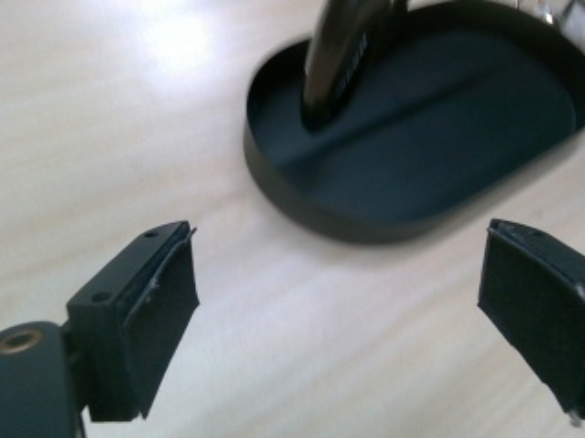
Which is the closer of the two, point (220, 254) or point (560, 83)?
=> Closer: point (220, 254)
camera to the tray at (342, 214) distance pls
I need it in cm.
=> About 20.3 cm.
